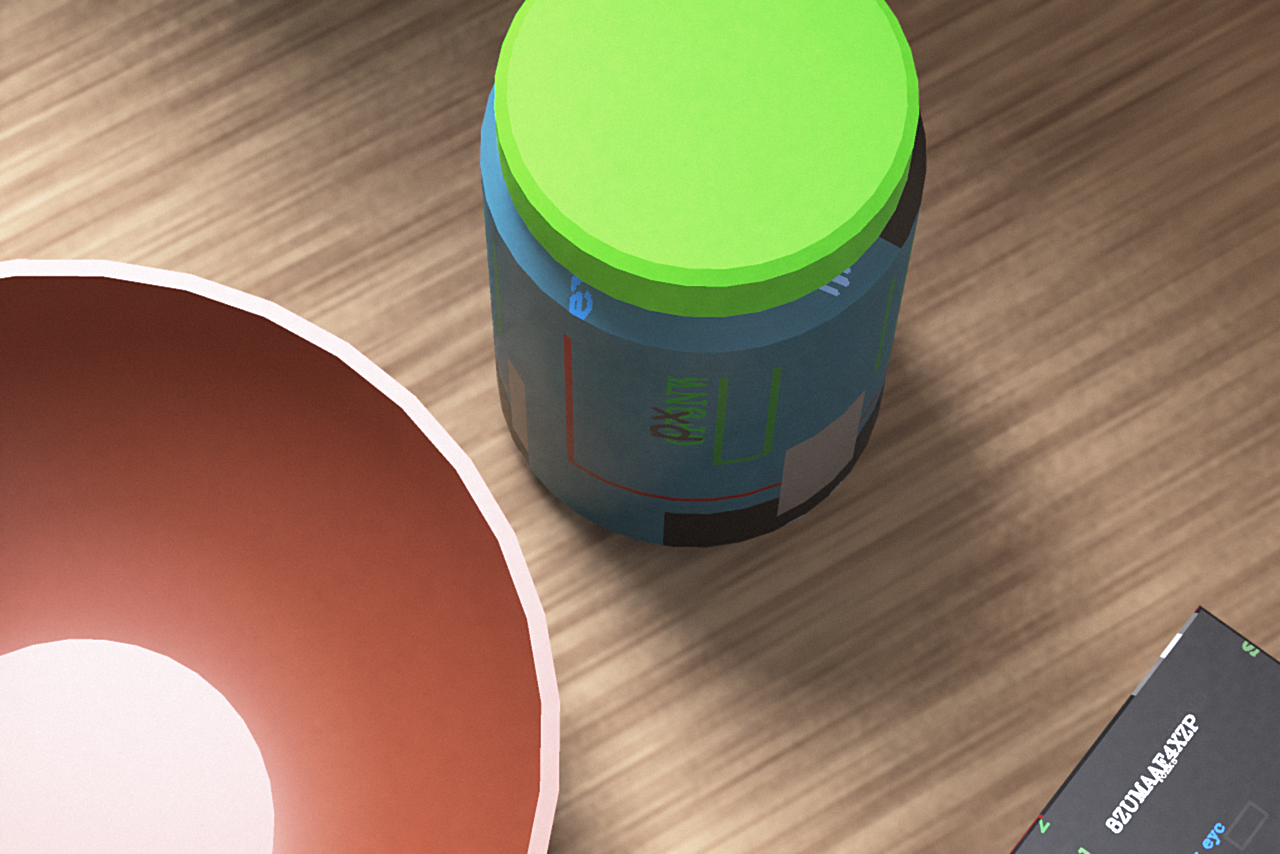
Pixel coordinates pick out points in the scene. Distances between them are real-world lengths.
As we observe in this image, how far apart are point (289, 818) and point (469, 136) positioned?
5.58 inches

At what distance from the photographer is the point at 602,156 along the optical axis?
486mm

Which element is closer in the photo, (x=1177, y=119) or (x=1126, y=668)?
(x=1126, y=668)

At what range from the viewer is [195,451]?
562 mm

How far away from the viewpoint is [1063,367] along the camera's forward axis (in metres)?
0.596

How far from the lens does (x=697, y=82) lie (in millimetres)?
492

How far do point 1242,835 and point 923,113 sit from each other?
16.7 cm

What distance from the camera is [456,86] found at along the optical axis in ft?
2.029

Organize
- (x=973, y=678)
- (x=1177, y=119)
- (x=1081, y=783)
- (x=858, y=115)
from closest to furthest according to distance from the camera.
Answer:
(x=858, y=115) < (x=1081, y=783) < (x=973, y=678) < (x=1177, y=119)

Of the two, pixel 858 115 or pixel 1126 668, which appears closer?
pixel 858 115

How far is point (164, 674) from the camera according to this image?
56.6cm

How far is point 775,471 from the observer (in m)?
0.548

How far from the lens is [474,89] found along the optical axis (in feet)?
2.028

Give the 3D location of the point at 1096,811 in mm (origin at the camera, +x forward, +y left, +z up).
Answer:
(523, -76, -64)

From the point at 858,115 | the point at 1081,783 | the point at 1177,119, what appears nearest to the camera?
the point at 858,115

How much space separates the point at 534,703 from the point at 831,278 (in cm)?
8.6

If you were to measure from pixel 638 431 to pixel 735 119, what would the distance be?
0.064 meters

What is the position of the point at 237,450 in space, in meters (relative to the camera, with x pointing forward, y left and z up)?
(0.559, 0.071, -0.004)

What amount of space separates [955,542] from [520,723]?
4.05 inches

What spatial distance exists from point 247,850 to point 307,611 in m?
0.043

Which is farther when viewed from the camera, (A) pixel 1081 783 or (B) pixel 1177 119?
(B) pixel 1177 119

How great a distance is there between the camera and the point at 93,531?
1.867 feet

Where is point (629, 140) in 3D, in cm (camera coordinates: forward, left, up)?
(48.8, 0.2, 4.4)
